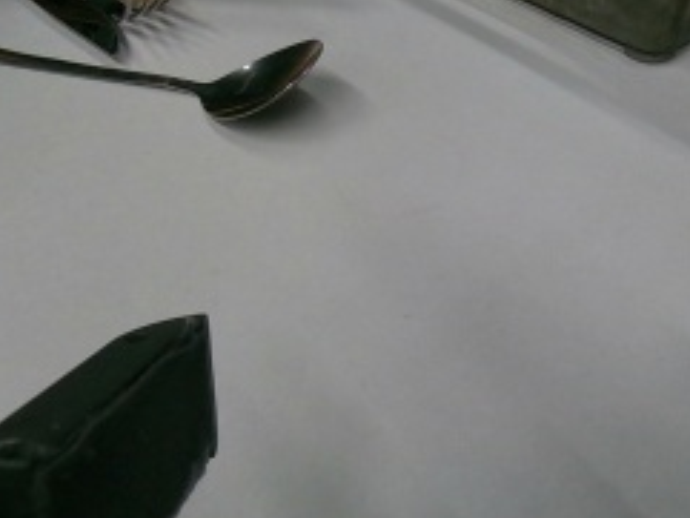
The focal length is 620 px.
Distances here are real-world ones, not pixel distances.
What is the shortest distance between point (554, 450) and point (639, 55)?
14.9cm

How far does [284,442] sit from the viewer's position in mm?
137

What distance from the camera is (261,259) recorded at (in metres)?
0.174

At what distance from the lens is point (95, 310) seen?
171mm

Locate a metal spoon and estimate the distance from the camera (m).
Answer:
[264, 84], 0.207 m

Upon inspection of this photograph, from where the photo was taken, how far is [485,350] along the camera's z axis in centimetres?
14.3

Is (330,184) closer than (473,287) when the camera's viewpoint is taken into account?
No

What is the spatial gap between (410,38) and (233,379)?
5.87 inches

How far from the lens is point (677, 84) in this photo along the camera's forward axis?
19.5 cm

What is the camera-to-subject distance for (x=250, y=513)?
0.127 metres

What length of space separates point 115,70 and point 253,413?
0.159 metres

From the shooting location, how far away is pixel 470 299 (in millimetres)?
153

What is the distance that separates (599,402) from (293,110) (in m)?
0.140

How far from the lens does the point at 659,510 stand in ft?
0.366

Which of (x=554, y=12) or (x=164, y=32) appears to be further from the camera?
(x=164, y=32)

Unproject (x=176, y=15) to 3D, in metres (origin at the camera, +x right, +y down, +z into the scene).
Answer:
(-0.067, -0.099, 0.271)

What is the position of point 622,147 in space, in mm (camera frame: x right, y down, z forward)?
(84, -34, 180)
